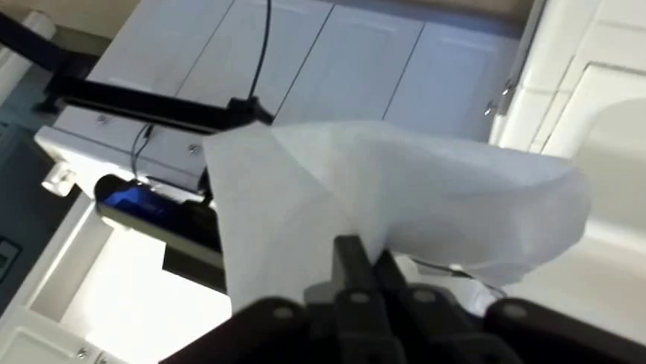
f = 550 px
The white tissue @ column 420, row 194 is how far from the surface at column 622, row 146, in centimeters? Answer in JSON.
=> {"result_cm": 95.2}
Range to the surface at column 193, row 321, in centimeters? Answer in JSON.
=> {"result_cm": 218.0}
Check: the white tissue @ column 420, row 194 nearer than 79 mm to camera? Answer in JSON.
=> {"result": false}
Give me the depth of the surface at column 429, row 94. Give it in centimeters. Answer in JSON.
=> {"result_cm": 175.2}
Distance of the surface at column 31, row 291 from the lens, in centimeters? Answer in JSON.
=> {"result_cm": 226.4}
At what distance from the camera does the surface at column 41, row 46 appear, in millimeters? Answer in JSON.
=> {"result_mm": 585}
